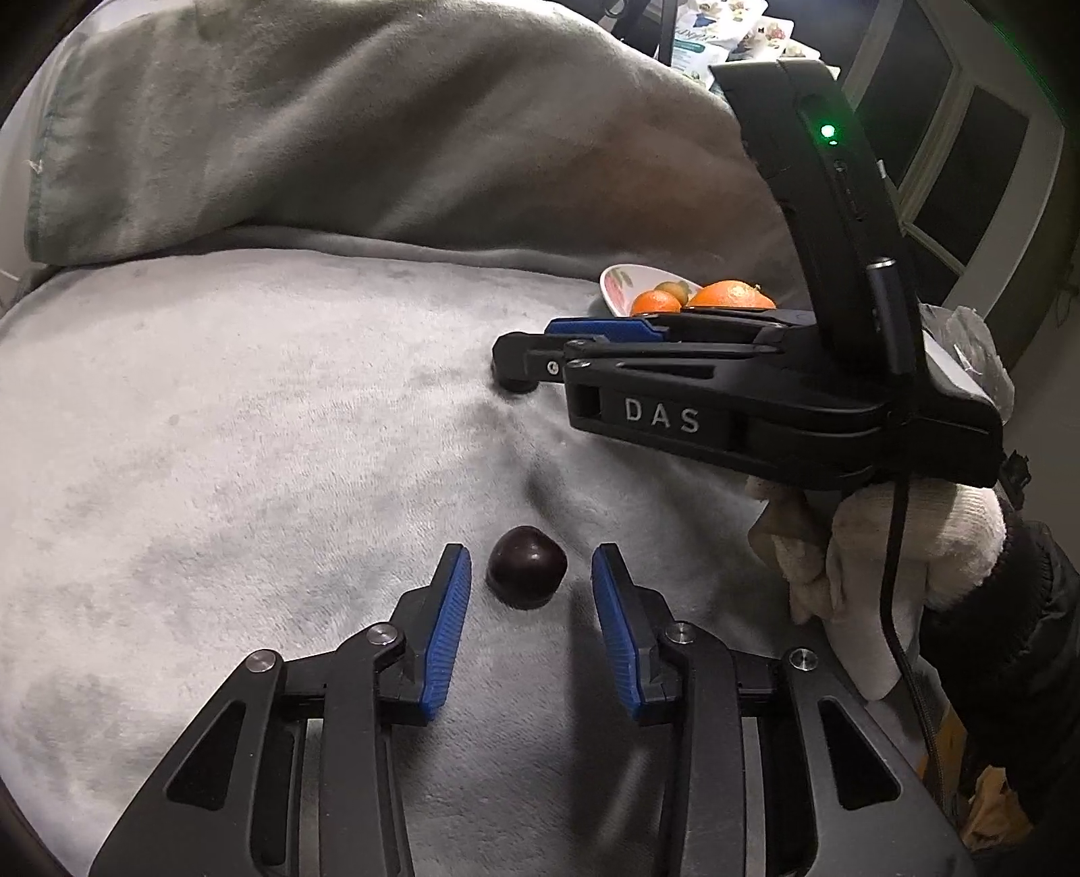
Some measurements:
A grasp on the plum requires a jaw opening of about 2.3 centimeters.
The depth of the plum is 11.9 centimeters.
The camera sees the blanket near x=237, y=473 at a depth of 11.9 centimeters.
